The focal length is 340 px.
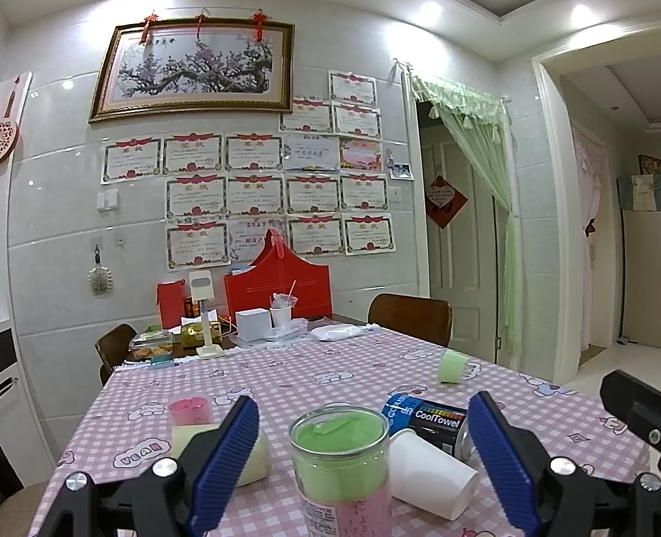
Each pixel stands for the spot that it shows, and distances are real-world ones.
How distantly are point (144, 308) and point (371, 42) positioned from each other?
72.93 inches

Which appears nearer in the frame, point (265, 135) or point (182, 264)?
point (182, 264)

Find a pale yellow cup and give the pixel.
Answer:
[250, 459]

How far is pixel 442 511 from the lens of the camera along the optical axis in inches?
8.73

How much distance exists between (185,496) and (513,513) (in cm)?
8.5

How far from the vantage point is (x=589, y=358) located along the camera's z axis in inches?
86.16

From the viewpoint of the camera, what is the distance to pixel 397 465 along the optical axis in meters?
0.262

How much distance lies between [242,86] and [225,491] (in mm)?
1661

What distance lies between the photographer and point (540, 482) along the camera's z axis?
0.193 feet

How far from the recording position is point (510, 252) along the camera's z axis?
7.038ft

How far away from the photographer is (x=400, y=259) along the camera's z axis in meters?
1.753

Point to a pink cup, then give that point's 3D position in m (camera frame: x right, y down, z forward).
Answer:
[190, 412], at (-0.187, 0.181, 0.383)

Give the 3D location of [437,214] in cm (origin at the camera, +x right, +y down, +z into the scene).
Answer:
(83.3, -44.1, 255.4)

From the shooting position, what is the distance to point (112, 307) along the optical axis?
1.198 meters

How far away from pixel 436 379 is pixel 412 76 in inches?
72.13

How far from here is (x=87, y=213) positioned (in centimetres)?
115.3

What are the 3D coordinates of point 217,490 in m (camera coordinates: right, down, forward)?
(-0.032, 0.058, 0.072)

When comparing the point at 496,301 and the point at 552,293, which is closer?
the point at 552,293

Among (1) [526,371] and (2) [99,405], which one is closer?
(2) [99,405]
